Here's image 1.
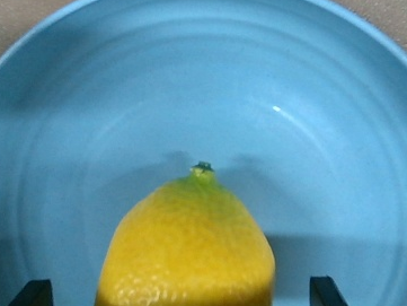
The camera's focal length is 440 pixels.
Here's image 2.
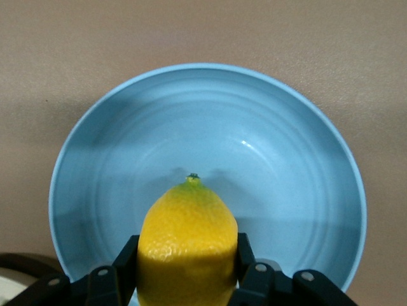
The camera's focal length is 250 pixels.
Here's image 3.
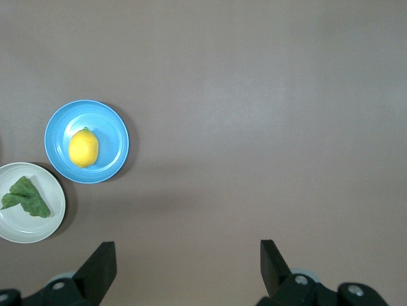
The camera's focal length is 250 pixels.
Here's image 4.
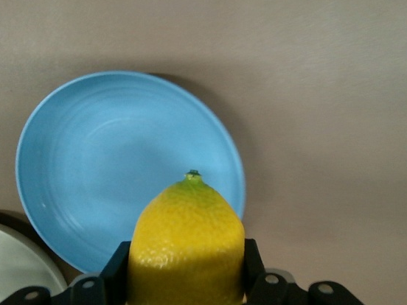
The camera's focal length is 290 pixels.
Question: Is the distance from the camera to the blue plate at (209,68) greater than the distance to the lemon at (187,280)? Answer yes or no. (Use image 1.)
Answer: yes

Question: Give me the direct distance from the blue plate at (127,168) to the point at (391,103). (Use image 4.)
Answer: about 22.9 centimeters

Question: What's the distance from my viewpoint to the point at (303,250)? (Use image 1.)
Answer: about 17.7 centimeters

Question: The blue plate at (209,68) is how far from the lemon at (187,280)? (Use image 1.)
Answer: about 7.7 centimeters

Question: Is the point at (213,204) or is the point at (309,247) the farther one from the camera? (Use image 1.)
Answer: the point at (309,247)

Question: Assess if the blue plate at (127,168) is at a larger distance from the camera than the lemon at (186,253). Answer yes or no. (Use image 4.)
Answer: yes

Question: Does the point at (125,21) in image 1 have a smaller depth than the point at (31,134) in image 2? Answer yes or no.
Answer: yes

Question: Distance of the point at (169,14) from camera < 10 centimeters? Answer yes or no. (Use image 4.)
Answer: no

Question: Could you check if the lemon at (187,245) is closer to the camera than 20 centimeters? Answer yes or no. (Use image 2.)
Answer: yes

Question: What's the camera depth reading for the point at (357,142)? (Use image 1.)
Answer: about 16.3 centimeters

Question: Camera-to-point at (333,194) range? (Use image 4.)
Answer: about 25.4 centimeters

